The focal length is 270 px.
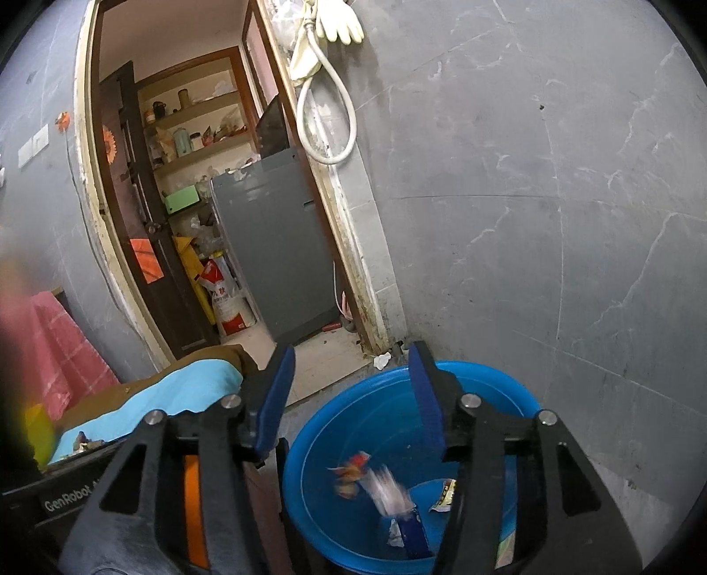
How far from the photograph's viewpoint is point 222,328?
1596mm

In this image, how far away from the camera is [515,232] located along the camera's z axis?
16.75 inches

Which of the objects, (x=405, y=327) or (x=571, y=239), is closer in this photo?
(x=571, y=239)

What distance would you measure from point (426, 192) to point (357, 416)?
51.4 centimetres

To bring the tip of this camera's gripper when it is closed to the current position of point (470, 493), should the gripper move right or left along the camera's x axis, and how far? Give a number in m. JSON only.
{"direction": "right", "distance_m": 0.027}

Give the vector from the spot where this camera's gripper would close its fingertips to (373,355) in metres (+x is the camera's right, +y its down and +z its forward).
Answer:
(0.095, 0.251, 0.897)

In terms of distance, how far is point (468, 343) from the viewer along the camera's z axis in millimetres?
693

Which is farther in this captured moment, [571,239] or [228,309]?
[228,309]

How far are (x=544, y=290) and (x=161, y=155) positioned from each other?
2213mm

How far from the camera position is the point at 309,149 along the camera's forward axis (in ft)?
2.143

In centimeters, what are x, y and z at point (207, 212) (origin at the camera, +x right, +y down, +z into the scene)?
(-85.4, -42.0, 144.6)

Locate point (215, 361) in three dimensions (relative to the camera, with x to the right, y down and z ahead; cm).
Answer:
(-15.8, 9.5, 28.4)

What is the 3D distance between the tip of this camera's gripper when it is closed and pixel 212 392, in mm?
173

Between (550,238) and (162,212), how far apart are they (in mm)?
1753

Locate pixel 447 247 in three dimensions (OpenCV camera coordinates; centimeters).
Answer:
(24.0, -8.4, 62.5)

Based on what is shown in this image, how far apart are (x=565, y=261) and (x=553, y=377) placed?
268mm

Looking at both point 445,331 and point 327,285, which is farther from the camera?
point 327,285

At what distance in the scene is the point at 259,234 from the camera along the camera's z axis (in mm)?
1086

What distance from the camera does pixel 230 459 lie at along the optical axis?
0.178 feet

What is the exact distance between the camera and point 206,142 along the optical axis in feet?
5.324

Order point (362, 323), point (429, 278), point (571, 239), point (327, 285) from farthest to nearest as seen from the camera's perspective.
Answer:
point (327, 285), point (362, 323), point (429, 278), point (571, 239)

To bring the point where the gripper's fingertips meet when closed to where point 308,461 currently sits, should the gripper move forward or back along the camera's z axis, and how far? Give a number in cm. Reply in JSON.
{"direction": "forward", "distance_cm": 12.5}

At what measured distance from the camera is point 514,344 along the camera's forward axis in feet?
1.721

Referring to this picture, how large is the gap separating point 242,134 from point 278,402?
2.131 metres

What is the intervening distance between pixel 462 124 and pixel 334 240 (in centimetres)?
56.7

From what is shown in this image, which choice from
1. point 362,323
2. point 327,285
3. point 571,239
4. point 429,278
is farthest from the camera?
point 327,285

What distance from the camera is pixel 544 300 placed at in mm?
415
